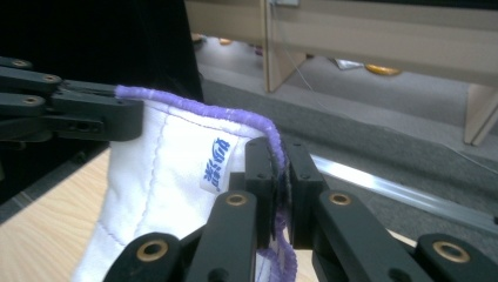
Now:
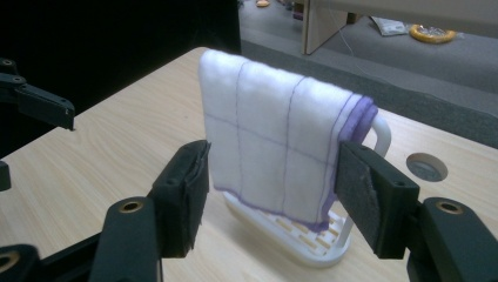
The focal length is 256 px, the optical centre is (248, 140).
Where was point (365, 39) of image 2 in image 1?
[325, 73]
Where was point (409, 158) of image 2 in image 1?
hidden
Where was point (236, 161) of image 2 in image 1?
out of view
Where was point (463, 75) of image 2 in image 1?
[416, 106]
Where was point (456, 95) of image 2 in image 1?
[411, 127]
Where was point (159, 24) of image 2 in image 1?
[114, 77]
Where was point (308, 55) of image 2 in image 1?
[271, 93]
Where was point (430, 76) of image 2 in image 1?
[387, 109]
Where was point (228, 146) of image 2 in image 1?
out of view
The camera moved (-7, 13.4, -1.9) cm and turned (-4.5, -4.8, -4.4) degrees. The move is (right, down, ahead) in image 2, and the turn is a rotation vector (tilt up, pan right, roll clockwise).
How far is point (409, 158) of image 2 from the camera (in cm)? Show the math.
Same point in image 1: hidden, so can't triangulate
Estimated depth ~ 35.9 cm
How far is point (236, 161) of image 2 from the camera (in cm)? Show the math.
Same point in image 1: out of view, so can't triangulate
Estimated depth ~ 22.5 cm
